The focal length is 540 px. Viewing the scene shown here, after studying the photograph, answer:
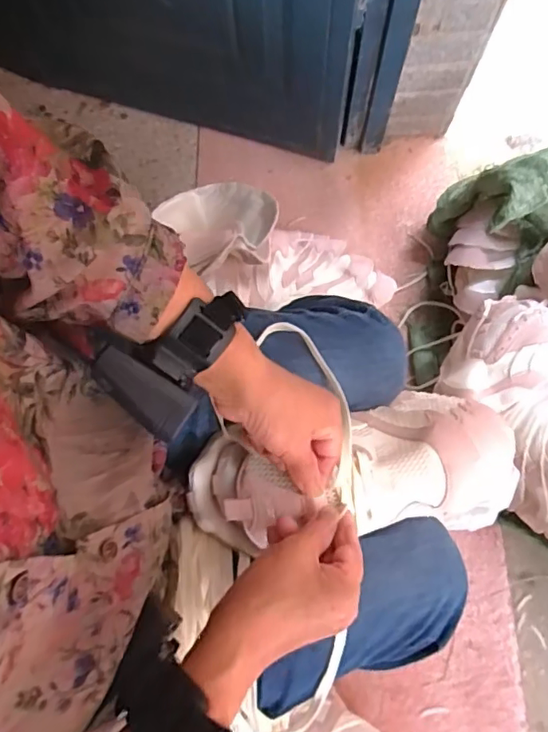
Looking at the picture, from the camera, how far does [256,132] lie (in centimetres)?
97.0

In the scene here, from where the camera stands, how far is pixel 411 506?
1.475 feet

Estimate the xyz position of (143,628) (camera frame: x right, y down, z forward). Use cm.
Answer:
(-7.7, 15.2, 35.1)

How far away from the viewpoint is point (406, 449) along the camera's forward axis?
43.2 centimetres

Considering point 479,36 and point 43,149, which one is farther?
point 479,36

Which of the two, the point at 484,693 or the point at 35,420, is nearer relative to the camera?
the point at 35,420

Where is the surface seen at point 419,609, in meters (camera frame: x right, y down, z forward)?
(0.116, 0.184, 0.450)

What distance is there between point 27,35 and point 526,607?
1.22 m

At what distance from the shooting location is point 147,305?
0.32 meters

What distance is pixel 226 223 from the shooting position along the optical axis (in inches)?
28.24

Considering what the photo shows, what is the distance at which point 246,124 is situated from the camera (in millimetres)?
953

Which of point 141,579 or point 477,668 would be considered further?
point 477,668

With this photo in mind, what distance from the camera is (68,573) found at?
0.31 metres

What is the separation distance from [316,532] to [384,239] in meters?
0.71

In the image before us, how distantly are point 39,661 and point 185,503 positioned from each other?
0.19 meters

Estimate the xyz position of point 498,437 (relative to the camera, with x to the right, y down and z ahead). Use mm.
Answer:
(206, 59, 499)

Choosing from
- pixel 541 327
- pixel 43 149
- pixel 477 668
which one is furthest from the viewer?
pixel 477 668

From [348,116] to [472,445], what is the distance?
712 mm

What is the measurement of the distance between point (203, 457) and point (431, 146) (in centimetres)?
84.0

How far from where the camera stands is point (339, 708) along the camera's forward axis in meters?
0.78

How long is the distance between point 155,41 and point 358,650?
872mm

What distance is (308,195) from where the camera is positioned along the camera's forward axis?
39.59 inches

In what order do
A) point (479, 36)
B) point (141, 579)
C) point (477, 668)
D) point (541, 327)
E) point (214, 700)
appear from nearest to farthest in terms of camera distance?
point (214, 700)
point (141, 579)
point (541, 327)
point (479, 36)
point (477, 668)
